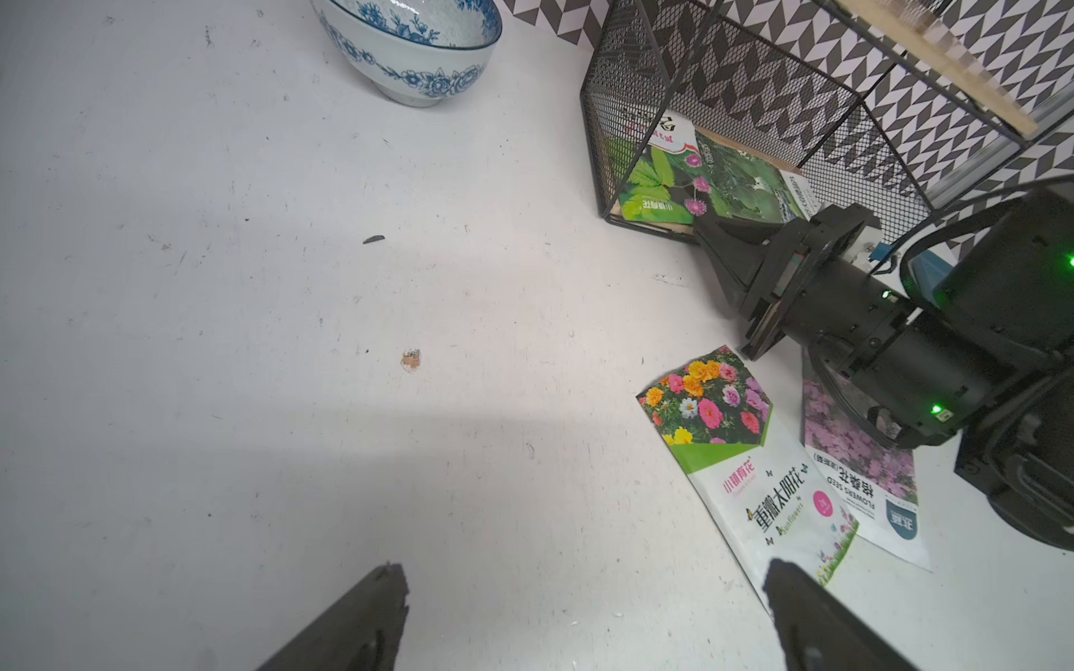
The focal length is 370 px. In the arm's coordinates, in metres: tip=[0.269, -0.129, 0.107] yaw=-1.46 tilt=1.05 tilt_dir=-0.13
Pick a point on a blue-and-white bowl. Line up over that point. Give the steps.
Blue-and-white bowl: pixel (419, 45)
Going straight down, the gripper lands at: (478, 574)
Error right in the picture: about -0.076 m
Error up in the picture: about 0.246 m
Picture right, in the arm's axes = (cos(yaw), sin(yaw)) = (cos(-1.46), sin(-1.46)) = (0.111, -0.994)
Picture up, in the arm's axes = (-sin(yaw), cos(yaw)) = (0.994, 0.111)
Move = error right * picture right + error up * picture up = -0.076 * (0.111, -0.994) + 0.246 * (0.994, 0.111) = (0.236, 0.103) m
Goal = tip + move = (0.269, -0.129) + (0.236, 0.103) = (0.505, -0.026) m
Length of the move = sqrt(0.236^2 + 0.103^2) = 0.257 m
Lined up already (within 0.02 m)? 0.257 >= 0.02, so no
